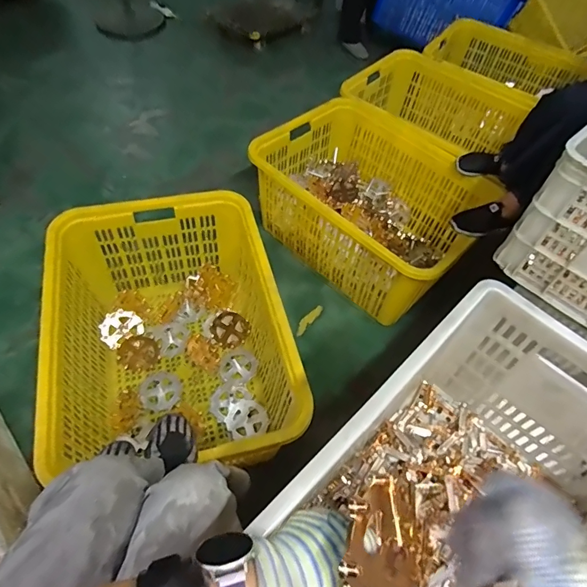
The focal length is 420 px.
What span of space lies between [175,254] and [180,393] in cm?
47.7

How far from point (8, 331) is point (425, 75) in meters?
2.062

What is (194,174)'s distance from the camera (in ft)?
6.430

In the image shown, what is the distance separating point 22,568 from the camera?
40.2cm

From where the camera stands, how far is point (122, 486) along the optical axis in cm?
46.3

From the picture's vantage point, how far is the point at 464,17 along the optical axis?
2.191 m

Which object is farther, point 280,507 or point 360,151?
point 360,151

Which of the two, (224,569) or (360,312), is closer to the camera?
(224,569)

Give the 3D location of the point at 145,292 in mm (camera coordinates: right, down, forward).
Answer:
(-539, -3, 1524)

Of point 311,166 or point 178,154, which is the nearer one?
point 311,166

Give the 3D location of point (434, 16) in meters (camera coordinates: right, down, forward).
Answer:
(0.757, -1.490, 2.254)

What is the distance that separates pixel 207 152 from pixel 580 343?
1.817 meters

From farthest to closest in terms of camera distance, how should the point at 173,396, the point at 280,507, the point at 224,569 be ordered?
the point at 173,396, the point at 280,507, the point at 224,569

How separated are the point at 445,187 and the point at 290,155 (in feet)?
1.987

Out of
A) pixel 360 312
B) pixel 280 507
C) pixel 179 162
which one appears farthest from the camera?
pixel 179 162

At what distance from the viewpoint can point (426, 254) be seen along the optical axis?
1.621 metres

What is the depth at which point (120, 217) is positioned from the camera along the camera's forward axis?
1.296 m

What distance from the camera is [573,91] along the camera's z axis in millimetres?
1030

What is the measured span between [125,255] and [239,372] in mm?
548

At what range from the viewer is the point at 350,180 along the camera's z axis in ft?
5.531

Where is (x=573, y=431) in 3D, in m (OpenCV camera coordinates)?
(0.365, 0.179, 0.547)

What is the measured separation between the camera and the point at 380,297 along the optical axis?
1419 millimetres

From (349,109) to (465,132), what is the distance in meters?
0.693
